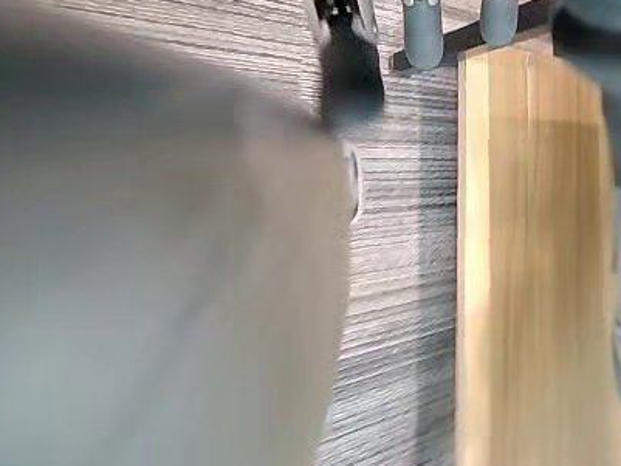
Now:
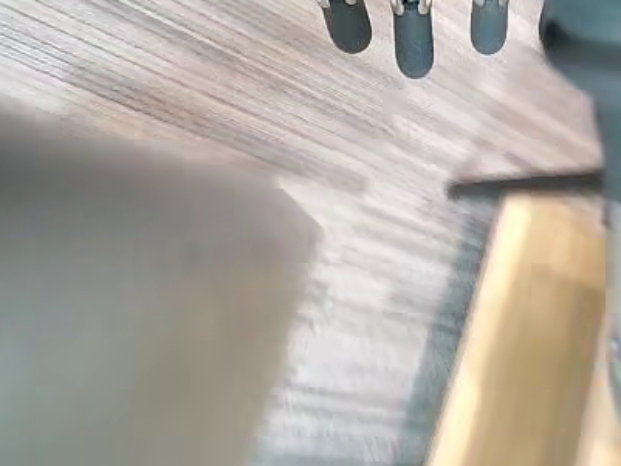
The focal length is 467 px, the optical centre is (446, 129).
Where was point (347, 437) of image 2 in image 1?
[369, 335]
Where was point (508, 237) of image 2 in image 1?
[477, 95]
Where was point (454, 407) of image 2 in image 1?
[468, 275]
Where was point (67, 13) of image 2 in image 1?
out of view
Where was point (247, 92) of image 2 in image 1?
[98, 8]
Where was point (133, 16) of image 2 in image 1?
out of view
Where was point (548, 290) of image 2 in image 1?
[528, 135]
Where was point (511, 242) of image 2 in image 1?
[481, 99]
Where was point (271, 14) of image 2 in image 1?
out of view
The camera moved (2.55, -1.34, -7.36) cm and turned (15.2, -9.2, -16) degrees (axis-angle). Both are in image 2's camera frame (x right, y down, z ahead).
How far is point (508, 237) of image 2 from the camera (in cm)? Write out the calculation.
Match in image 1: (477, 95)
Lens distortion: small
Corrected for the turn = (477, 95) rotated by (-15.2, 9.2, 16) degrees = (545, 241)
Disparity in x = 545 − 508 = 37 px
Pixels from centre = 545 − 446 = 99 px
Depth = (focal length × move right − pixels from centre × move ahead) / disparity = (467 × 2.55 − 99 × (-7.36)) / 37 = (1190.85 − (-728.64)) / 37 = 1919.49 / 37 = 51.9 cm
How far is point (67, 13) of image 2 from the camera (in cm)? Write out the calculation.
Match in image 1: out of view, so can't triangulate
Estimated depth ≈ 42.9 cm
